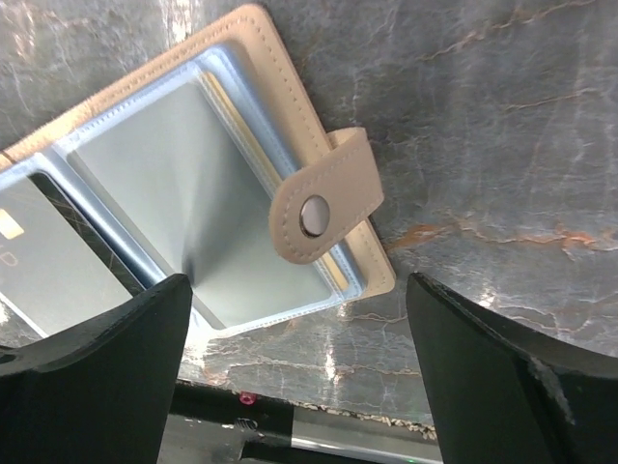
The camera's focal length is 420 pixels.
<question>I want the one farther from the camera, the open card holder at column 185, row 174 or the dark grey card at column 30, row 255.</question>
<answer>The dark grey card.</answer>
<question>For this image, determine the depth of the table at column 523, row 145. Measure in inches. No need to be exact.</question>
<answer>Approx. 5 inches.</answer>
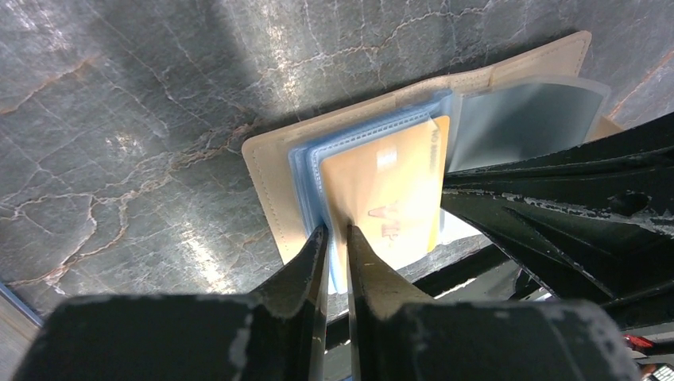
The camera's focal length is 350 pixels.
<question>For this image, determine the depth of the card holder at column 266, row 182. Measure in inches. No need to be exact.</question>
<answer>Approx. 5 inches.</answer>
